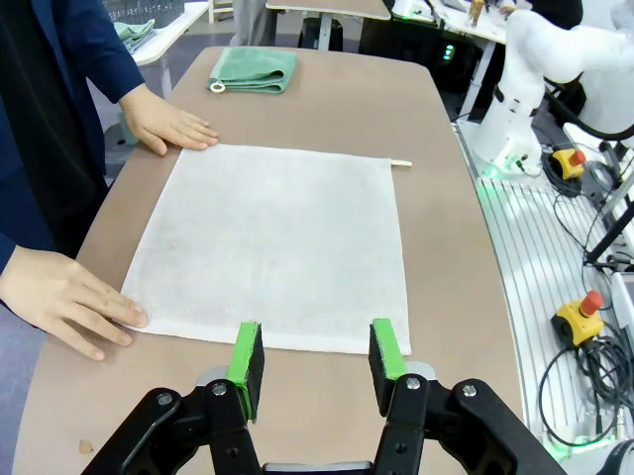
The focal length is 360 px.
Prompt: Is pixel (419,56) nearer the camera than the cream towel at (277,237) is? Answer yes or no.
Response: No

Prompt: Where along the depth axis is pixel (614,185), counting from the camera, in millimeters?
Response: About 791 millimeters

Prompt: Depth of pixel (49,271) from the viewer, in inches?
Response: About 12.4 inches

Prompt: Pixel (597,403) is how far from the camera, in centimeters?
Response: About 45.4 centimeters

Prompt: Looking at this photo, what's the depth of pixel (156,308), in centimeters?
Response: About 39.8 centimeters

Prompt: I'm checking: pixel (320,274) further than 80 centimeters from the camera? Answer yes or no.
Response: No

